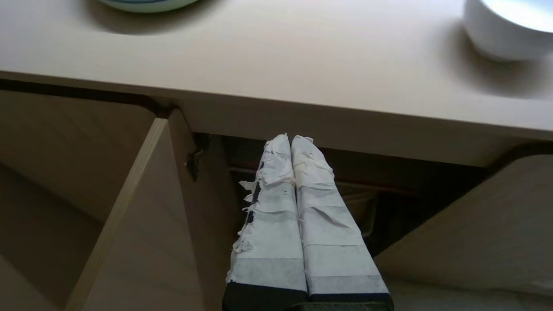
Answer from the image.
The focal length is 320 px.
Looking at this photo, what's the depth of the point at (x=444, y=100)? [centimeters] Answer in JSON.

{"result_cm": 32.9}

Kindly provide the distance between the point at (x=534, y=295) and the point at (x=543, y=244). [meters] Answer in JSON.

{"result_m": 0.697}

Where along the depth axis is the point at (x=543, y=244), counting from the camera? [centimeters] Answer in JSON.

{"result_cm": 57.2}

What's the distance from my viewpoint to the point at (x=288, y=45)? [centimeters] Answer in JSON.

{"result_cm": 36.2}

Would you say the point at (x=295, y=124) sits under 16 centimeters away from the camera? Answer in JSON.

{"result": false}

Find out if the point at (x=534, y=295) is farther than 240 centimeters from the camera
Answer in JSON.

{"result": false}

